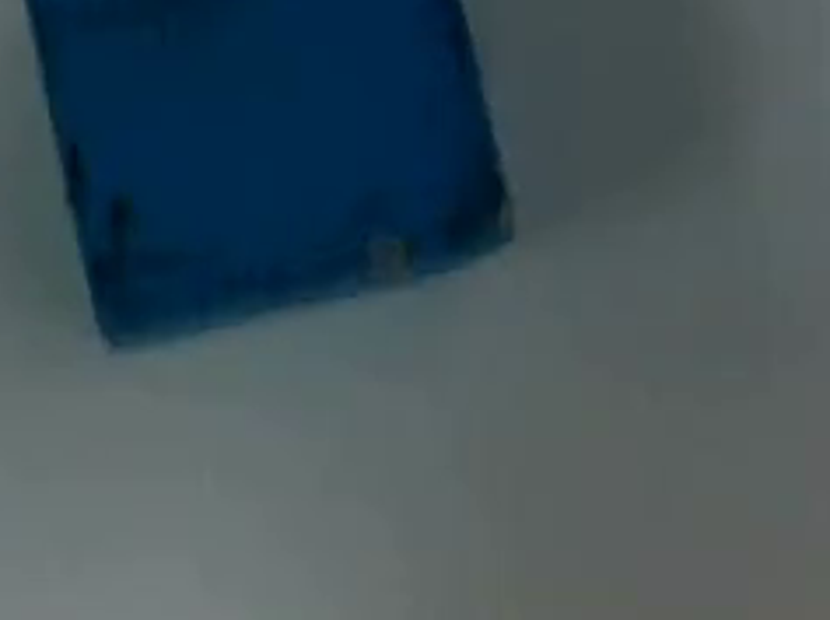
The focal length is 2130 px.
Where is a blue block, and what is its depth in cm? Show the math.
Position in the image: (260, 117)
Edges: (54, 136), (470, 35)
Span in pixels = √((470 - 54)² + (136 - 35)²) = 428 px
Actual span ≈ 5.0 cm
Distance = focal length × actual span / span in pixels = 2130 × 5.0 / 428 = 24.9 cm
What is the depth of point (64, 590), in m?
0.29
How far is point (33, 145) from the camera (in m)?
0.30
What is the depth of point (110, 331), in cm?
26.2
